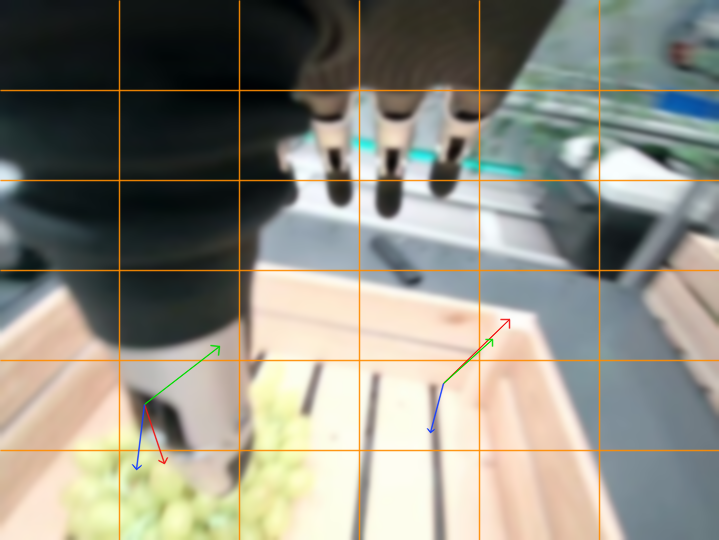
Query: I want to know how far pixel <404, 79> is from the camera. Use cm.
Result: Somewhere near 6.7 centimetres.
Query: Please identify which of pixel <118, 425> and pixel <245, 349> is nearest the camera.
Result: It's pixel <245, 349>.
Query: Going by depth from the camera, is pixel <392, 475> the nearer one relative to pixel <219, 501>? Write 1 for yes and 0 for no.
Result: 0
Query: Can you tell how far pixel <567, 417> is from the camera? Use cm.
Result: 25.3 centimetres or so.
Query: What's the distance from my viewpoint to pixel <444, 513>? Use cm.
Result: Around 28.8 centimetres.
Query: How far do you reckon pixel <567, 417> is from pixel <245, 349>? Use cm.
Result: 25.9 centimetres
